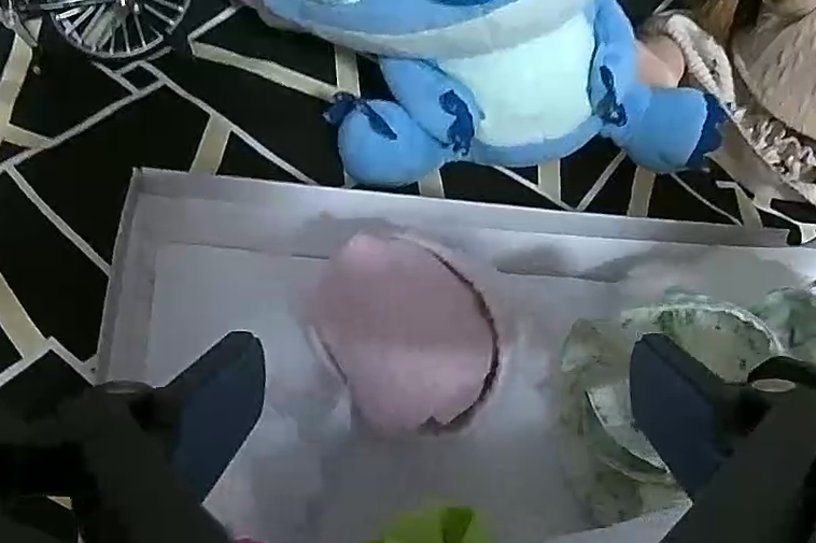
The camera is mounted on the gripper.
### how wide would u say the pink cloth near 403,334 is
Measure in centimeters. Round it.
5 centimetres

